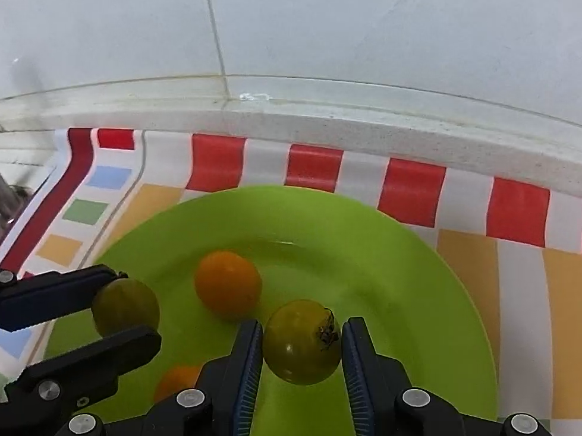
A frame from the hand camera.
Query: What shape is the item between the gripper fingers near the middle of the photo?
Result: Round, like a ball
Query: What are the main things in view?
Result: Small fruits, green plate, patterned tablecloth, black grippers, white wall
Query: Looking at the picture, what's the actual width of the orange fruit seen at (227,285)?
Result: 3.4 cm.
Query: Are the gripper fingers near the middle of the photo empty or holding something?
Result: Holding something
